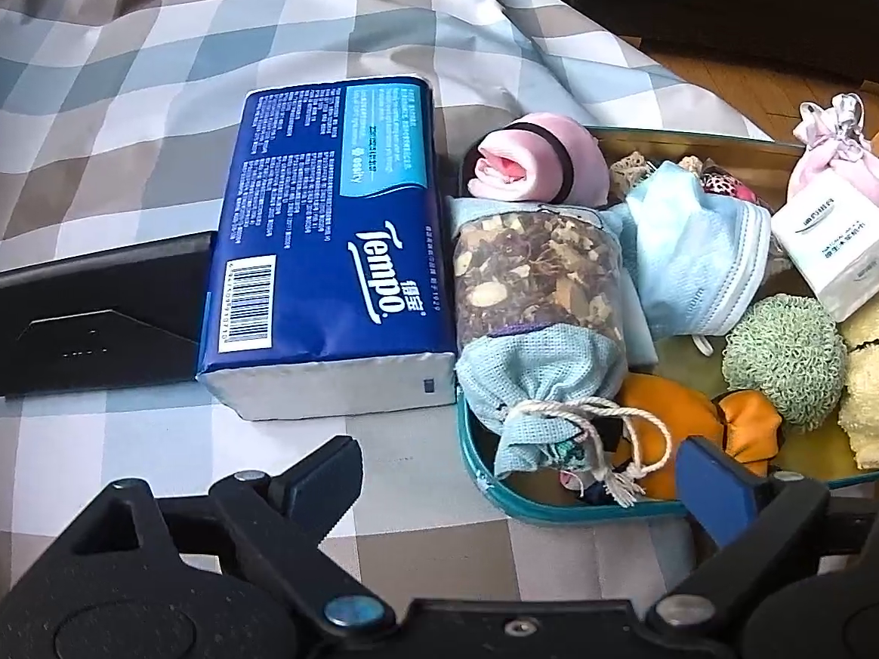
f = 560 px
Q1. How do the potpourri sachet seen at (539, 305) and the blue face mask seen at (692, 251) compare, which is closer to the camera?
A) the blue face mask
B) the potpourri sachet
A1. B

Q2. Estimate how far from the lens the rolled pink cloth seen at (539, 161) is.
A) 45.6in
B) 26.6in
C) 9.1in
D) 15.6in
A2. C

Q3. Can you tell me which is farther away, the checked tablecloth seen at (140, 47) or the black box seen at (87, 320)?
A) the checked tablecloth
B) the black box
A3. A

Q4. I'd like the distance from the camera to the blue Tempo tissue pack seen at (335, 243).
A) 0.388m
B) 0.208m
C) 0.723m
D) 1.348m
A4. B

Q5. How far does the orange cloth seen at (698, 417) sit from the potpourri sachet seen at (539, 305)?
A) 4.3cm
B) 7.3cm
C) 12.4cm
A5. B

